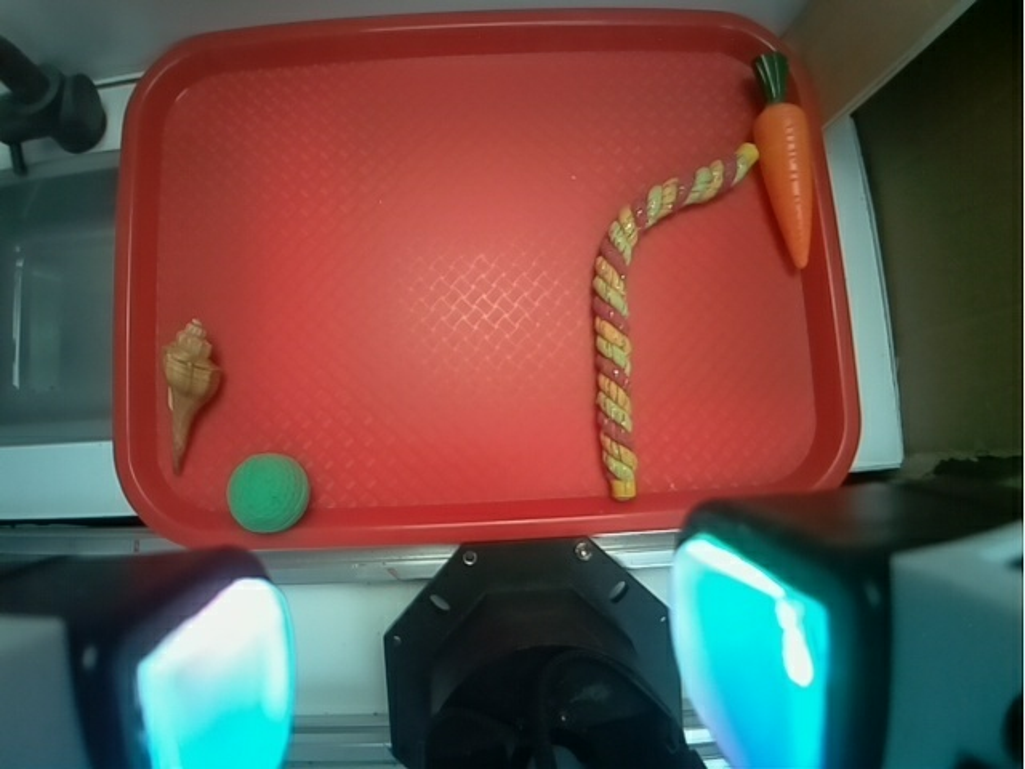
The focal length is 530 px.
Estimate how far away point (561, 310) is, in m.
0.289
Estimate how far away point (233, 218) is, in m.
0.293
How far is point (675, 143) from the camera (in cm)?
29.8
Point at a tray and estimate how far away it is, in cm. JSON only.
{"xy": [482, 521], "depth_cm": 26.9}
